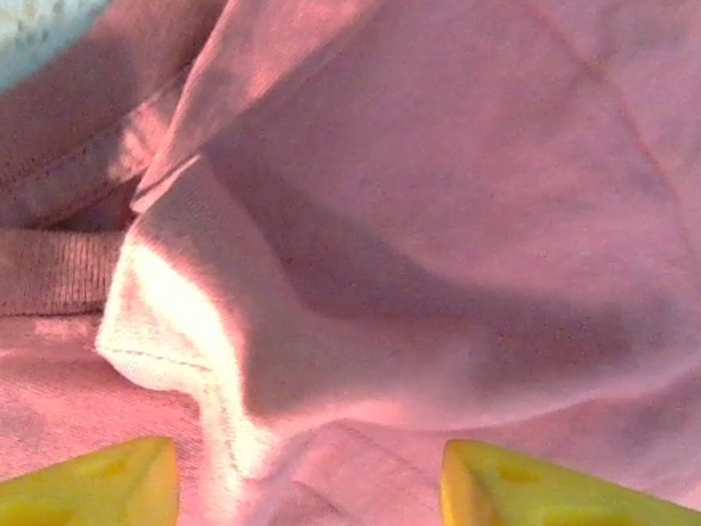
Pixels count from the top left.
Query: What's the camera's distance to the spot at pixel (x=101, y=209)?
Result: 12.2 cm
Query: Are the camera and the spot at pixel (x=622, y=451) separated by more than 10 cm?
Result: Yes
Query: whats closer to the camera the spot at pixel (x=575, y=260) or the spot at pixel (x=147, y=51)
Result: The spot at pixel (x=147, y=51)
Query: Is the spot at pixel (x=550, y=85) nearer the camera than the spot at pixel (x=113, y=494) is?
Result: No
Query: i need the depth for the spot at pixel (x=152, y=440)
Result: 8.6 cm
